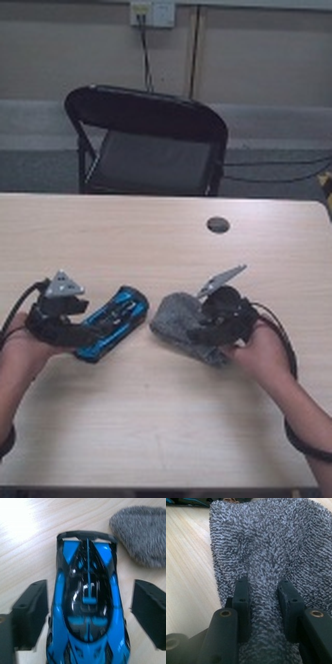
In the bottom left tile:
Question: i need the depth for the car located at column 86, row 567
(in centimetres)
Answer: 14.7 cm

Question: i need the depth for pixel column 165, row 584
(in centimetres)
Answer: 18.9 cm

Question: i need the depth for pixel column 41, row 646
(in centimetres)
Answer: 13.4 cm

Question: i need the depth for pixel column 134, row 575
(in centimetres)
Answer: 19.0 cm

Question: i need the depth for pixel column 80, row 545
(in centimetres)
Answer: 16.5 cm

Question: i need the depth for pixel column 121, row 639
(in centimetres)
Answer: 12.2 cm

